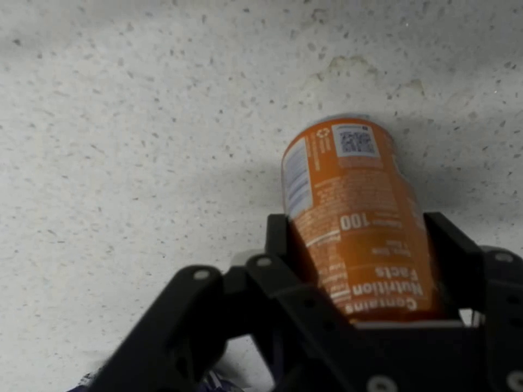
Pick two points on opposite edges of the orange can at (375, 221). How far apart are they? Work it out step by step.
Actual span ≈ 4.6 cm
Opposite edges: (298, 246), (418, 208)
Span in the image = √((418 − 298)² + (246 − 208)²) = 126 px
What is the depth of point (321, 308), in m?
0.09
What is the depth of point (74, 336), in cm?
29.3
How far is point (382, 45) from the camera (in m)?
0.16
